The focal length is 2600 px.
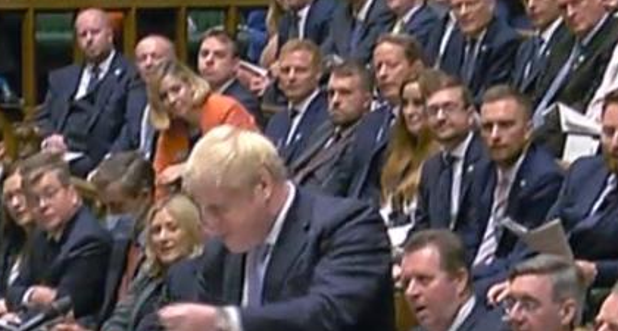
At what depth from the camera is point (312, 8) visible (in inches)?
427

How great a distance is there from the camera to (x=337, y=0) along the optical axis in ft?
36.7

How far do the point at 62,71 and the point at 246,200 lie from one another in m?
6.14

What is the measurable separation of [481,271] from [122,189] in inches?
56.7

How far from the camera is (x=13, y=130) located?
35.0 ft

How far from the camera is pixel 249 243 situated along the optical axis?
463 centimetres

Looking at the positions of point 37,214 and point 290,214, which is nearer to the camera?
point 290,214

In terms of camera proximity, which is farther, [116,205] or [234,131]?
[116,205]

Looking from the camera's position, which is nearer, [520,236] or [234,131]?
[234,131]

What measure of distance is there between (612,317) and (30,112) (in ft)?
21.1

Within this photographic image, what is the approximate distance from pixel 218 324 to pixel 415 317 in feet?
8.37

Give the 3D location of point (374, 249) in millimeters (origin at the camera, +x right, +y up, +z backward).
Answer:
(117, -150, -4643)

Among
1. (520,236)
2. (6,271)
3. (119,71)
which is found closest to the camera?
(520,236)

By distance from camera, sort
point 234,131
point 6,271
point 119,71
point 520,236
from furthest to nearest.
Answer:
point 119,71 > point 6,271 > point 520,236 > point 234,131

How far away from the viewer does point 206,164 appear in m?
4.50

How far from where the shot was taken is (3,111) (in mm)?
11354

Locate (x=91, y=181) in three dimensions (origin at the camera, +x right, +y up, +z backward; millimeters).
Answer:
(-736, -55, -8813)

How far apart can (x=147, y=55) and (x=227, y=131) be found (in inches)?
205

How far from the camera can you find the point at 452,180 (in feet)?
26.2

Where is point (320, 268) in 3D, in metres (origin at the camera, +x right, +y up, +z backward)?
(0.02, -0.18, -4.61)

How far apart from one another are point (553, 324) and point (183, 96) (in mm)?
3564

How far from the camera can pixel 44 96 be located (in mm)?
11785

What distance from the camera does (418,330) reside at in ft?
21.2
